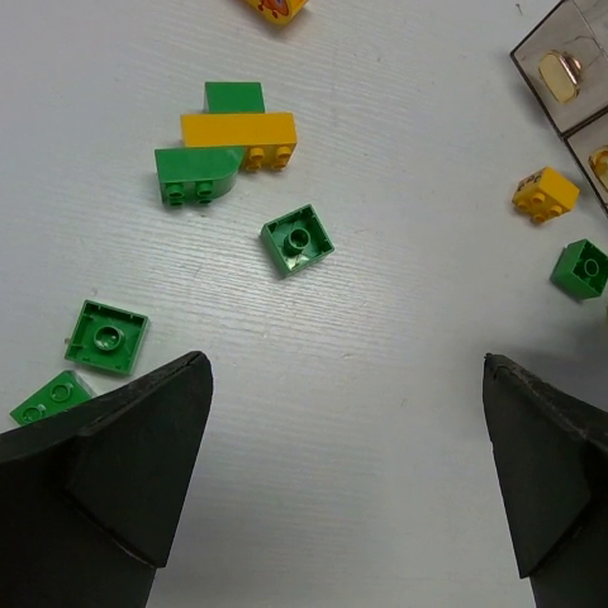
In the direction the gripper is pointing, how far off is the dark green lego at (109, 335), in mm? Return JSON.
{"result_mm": 75}

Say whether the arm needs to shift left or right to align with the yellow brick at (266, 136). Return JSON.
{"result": "left"}

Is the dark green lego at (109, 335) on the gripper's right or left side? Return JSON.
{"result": "left"}

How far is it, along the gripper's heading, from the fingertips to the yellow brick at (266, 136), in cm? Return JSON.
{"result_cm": 17.5}

